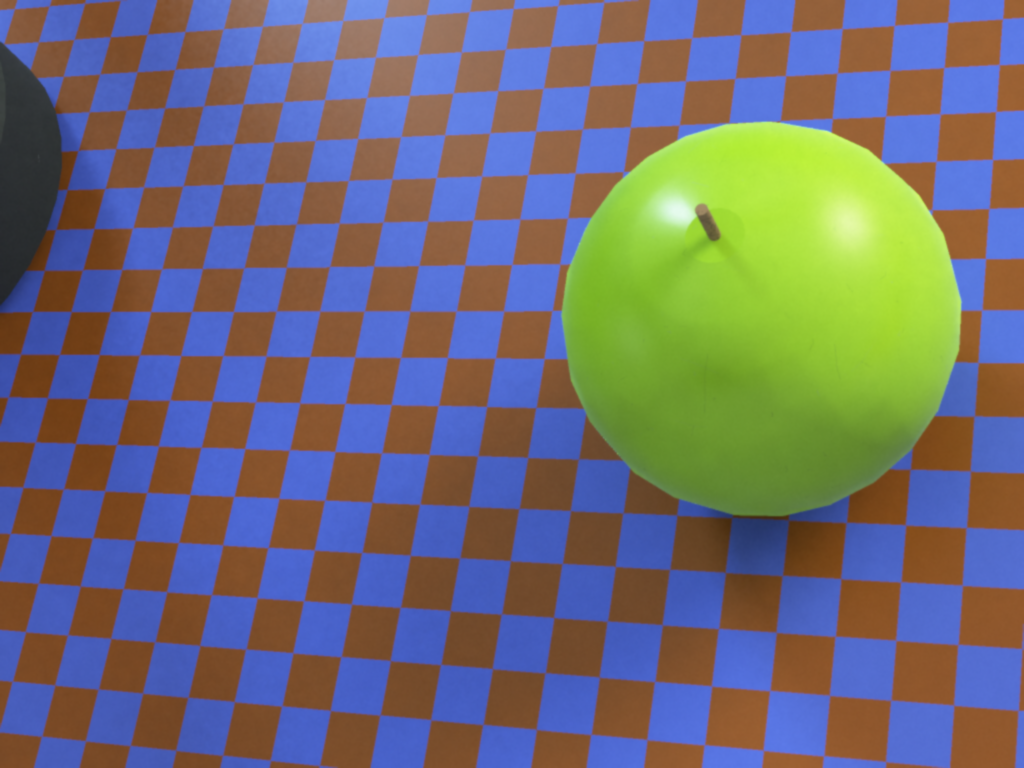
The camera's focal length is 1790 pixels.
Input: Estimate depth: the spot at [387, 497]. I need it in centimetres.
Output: 42.3 cm
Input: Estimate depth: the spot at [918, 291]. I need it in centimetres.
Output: 33.7 cm
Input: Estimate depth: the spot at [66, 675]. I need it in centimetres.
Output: 43.4 cm
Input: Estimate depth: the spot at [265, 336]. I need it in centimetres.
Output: 45.4 cm
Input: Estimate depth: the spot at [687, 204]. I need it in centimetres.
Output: 34.1 cm
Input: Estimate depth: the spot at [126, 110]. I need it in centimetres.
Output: 50.3 cm
